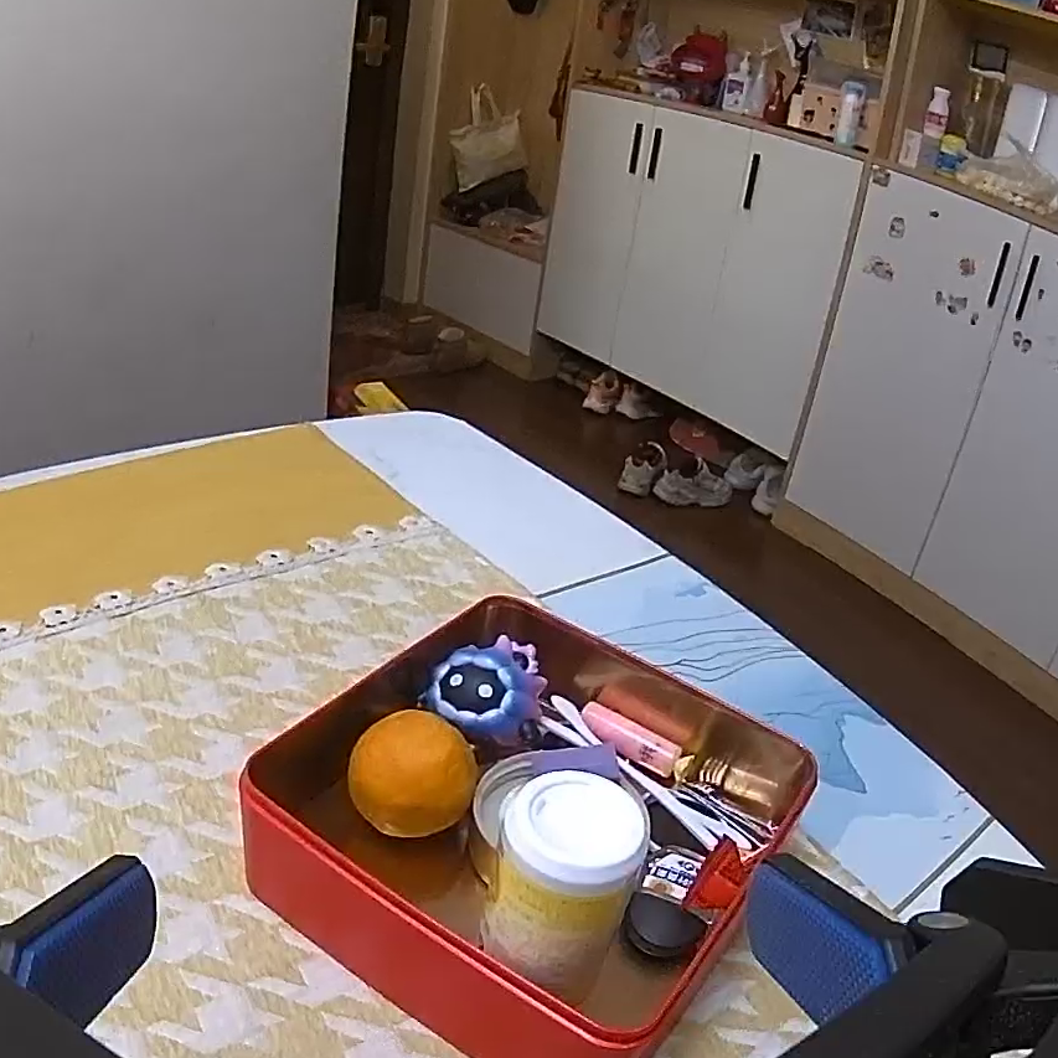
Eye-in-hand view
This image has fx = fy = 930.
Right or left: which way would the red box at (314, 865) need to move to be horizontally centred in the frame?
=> right
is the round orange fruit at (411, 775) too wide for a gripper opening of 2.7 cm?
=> yes
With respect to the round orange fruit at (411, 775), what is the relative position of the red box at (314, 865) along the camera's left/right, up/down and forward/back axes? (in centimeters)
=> 3.3 cm left; 2.7 cm down; 4.1 cm back
